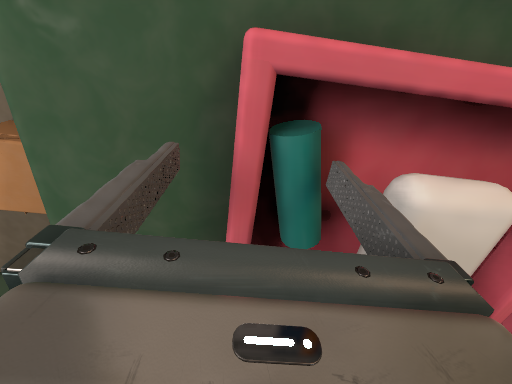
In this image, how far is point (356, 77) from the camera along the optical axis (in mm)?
184

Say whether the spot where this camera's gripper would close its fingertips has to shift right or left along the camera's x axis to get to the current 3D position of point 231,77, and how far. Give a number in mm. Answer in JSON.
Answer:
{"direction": "left", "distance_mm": 24}

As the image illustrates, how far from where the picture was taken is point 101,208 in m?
0.104

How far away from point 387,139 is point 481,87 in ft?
0.267

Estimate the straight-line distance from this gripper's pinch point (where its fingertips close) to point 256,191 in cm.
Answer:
3.4

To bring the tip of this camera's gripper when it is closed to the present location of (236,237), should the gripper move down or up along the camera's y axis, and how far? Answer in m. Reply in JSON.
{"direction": "down", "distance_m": 0.072}

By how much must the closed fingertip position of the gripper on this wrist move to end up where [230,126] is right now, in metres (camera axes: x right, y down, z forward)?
(-0.027, -0.047, 0.052)

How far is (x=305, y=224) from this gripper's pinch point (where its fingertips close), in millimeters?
87

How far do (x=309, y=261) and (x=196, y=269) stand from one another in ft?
0.114

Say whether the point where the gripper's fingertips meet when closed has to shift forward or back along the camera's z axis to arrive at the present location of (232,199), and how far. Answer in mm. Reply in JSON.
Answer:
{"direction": "forward", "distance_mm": 29}

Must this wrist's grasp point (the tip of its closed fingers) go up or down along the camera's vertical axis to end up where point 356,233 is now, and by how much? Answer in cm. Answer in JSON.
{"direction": "down", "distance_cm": 4.9}

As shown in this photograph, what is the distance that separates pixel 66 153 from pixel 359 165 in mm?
329

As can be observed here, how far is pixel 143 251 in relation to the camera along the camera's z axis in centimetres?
7.1

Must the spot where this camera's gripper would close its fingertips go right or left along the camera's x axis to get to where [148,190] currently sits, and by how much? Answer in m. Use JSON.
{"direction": "left", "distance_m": 0.063}

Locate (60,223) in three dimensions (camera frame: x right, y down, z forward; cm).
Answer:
(-7.6, 1.2, 9.3)

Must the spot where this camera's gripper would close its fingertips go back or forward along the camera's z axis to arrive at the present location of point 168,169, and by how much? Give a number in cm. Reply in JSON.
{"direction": "back", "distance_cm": 3.4}

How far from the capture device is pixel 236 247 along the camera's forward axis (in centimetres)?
7.8

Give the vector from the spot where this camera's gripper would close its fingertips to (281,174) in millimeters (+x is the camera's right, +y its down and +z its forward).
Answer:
(24, 7, 19)

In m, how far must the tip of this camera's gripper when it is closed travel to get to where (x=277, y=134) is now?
0.033

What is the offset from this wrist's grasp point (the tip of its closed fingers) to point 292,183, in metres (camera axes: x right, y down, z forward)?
(0.034, 0.015, 0.018)
